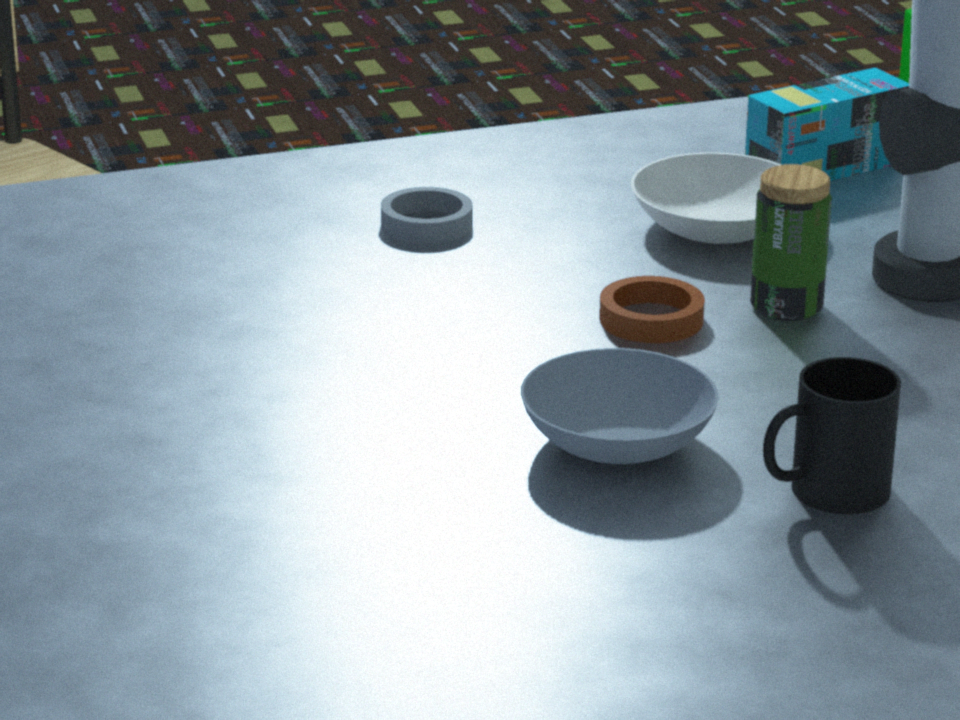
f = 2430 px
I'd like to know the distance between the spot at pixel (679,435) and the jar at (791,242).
0.3 metres.
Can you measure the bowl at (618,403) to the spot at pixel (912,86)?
0.5 metres.
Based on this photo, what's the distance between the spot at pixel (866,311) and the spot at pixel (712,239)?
0.2 metres.
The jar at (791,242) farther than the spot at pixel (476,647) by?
0.5 metres.
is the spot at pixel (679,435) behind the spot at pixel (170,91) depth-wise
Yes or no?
No.
